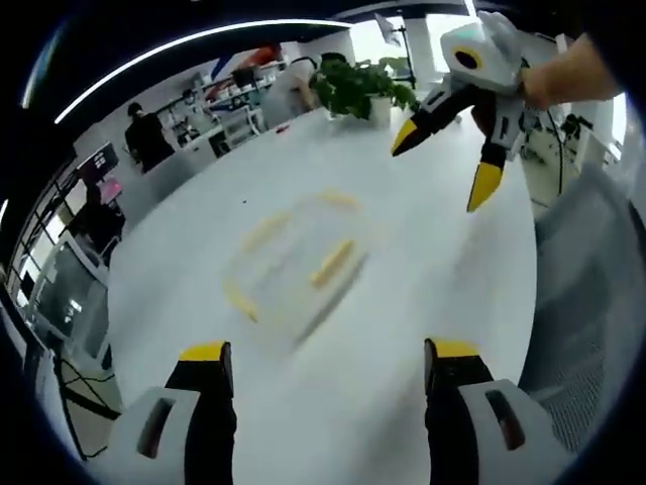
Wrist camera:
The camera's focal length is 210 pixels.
Let me know whether the spot at pixel x=385, y=168 is farther from the camera than 0.73 m.

nope

Tell me the distance between the camera and the spot at pixel x=238, y=402. (in meters) Round it.

0.18 m

Say which is more distant from the camera: the spot at pixel x=489, y=328 or the spot at pixel x=371, y=151.

the spot at pixel x=371, y=151

The spot at pixel x=192, y=309 closer than the spot at pixel x=338, y=345?

nope

How far is the spot at pixel x=489, y=328 to the spot at pixel x=385, y=168 in meters? Round it.

0.39 m

